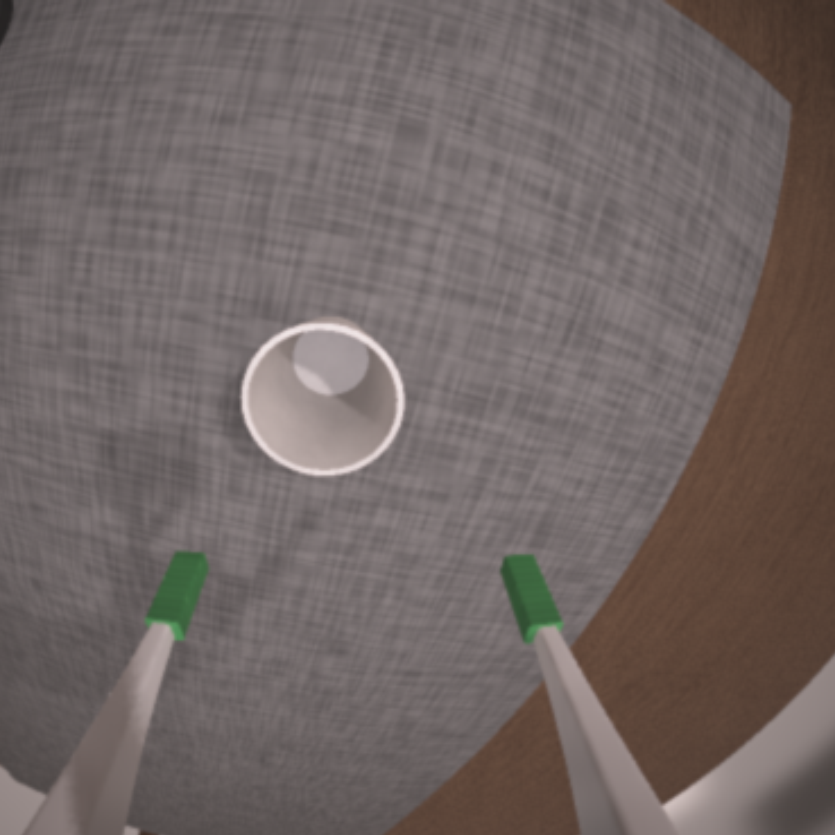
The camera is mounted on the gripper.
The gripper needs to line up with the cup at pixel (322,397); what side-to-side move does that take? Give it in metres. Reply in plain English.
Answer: The left/right gap between the gripper fingers and the cup at pixel (322,397) measures 0.02 m left.
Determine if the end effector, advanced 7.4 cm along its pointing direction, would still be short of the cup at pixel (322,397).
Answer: Yes.
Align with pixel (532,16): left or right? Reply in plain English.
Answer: For alignment with pixel (532,16), the direction of travel is right.
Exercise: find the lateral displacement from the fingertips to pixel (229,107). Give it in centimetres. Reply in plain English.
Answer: The side-to-side move that centers the gripper on pixel (229,107) is 8 cm left.
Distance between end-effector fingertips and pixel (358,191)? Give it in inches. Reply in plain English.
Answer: The distance separating pixel (358,191) from the fingertips is 9 in.
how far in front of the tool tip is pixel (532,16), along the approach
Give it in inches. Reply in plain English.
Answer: The gripper's remaining advance to be level with pixel (532,16) is 8 in.
